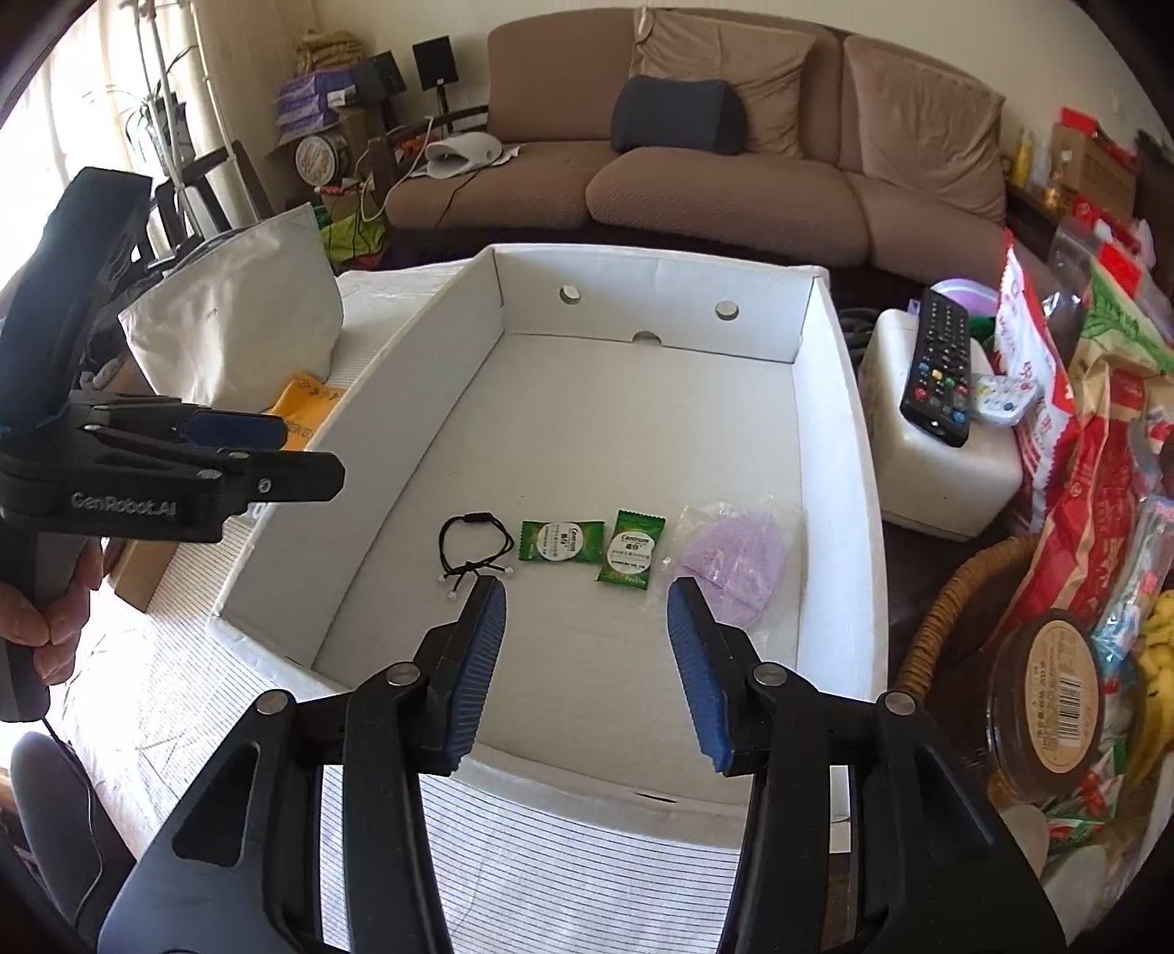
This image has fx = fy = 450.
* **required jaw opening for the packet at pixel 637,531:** 3.0cm
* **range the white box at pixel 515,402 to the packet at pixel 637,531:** 17.0cm
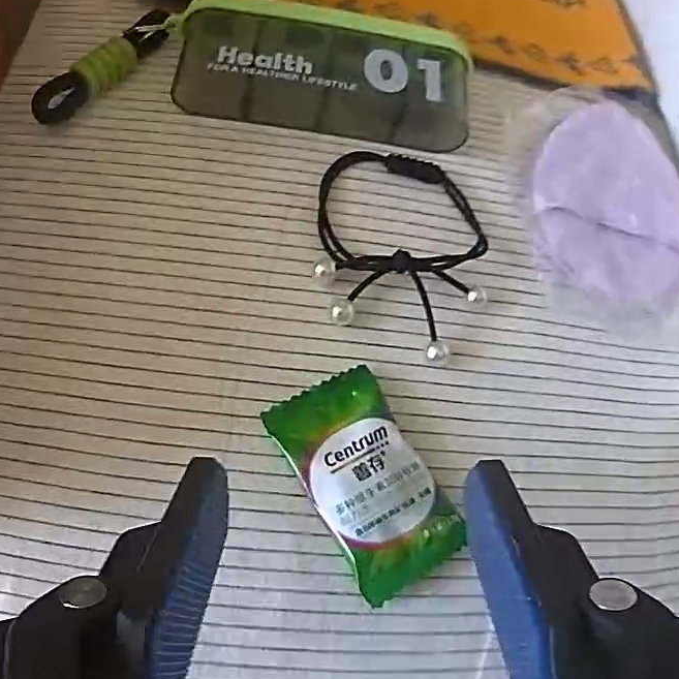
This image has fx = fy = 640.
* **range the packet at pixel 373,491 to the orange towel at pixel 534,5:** 23.2cm
